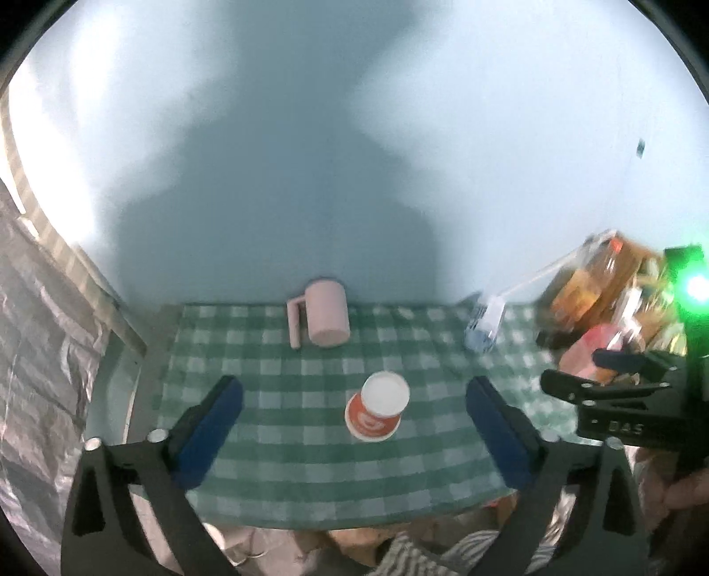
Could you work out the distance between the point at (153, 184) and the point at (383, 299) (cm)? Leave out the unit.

45.6

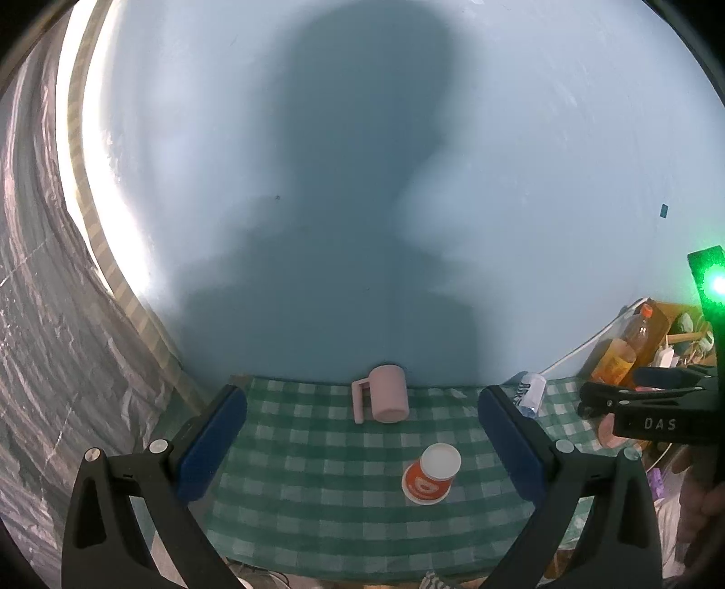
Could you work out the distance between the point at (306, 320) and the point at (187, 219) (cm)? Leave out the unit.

27.6

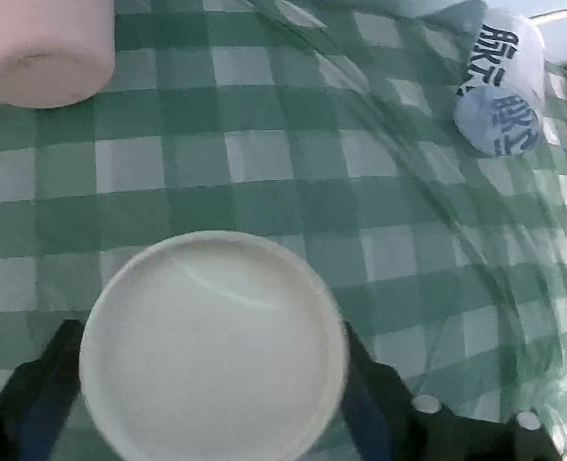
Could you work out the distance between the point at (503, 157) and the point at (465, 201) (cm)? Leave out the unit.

6.8

